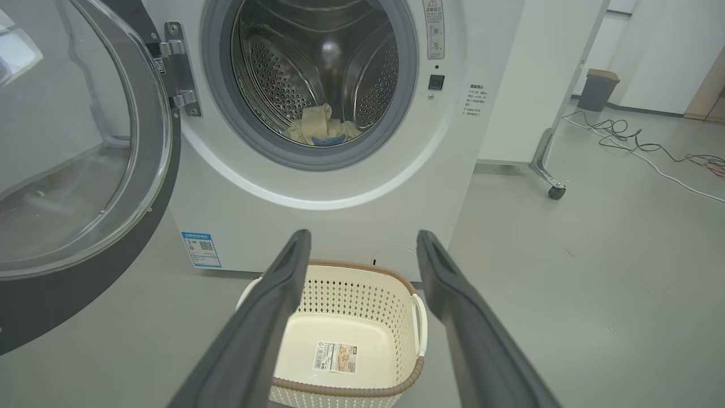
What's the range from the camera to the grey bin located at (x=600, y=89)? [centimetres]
The z-distance from the camera to the grey bin located at (x=600, y=89) is 265 centimetres.

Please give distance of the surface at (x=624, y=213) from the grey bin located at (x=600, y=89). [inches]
Measured in 3D, the distance from the surface at (x=624, y=213) to the grey bin located at (x=600, y=89) is 94 inches.

